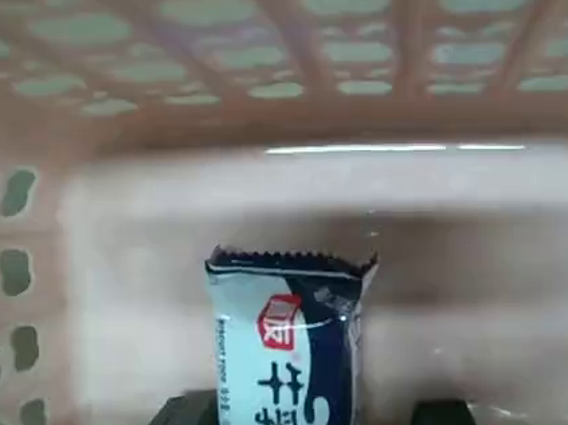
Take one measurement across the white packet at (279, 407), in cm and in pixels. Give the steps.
Actual span ≈ 3.9 cm
Endpoints: (217, 405), (356, 410)
Span in the image = √((356 − 217)² + (410 − 405)²) = 139 px
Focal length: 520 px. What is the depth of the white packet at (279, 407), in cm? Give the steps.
Distance = focal length × actual span / span in the image = 520 × 3.9 / 139 = 14.6 cm
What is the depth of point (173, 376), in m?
0.166
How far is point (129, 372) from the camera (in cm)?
16.7
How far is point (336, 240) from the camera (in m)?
0.156
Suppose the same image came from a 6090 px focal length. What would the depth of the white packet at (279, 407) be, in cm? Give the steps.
Distance = focal length × actual span / span in the image = 6090 × 3.9 / 139 = 170.9 cm
